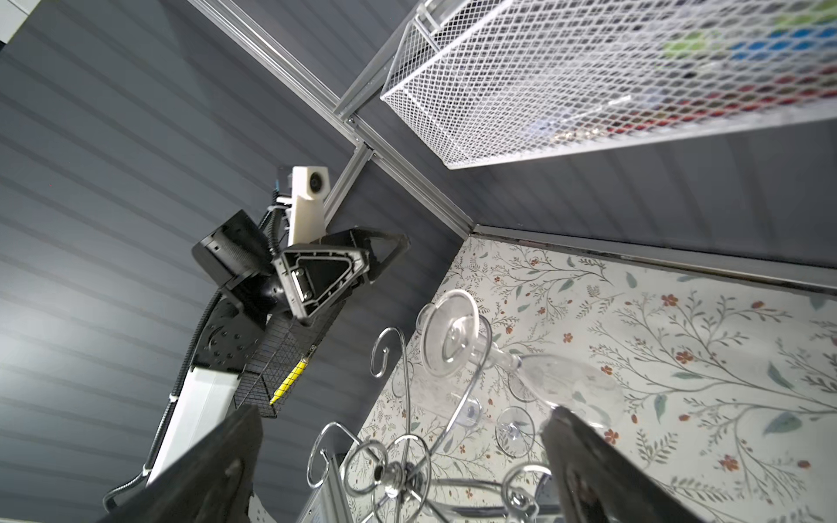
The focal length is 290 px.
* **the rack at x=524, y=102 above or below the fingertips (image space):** above
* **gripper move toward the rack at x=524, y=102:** right by 9.4 centimeters, up by 8.5 centimeters and forward by 18.2 centimeters
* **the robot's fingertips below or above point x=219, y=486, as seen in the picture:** above
